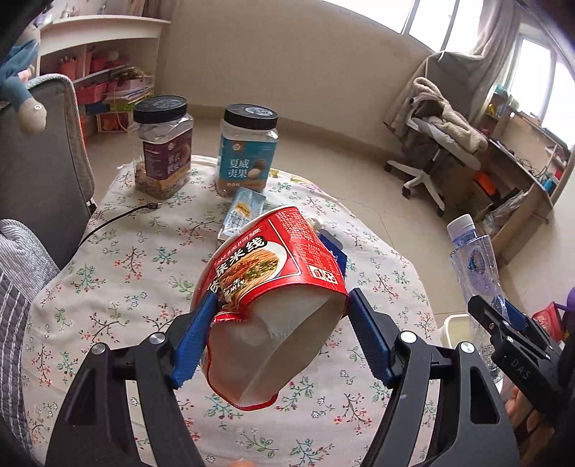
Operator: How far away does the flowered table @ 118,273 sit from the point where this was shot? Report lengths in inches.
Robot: The camera is 9.5 inches from the flowered table @ 118,273.
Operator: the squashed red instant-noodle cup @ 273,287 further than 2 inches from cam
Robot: yep
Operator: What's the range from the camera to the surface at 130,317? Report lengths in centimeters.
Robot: I'd say 21.0 centimeters.
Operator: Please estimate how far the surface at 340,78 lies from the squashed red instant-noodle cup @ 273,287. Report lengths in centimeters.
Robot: 160.6 centimeters
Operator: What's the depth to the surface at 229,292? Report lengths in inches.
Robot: Estimated at 4.0 inches.
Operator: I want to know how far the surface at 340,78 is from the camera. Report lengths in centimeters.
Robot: Roughly 118.7 centimeters from the viewpoint.
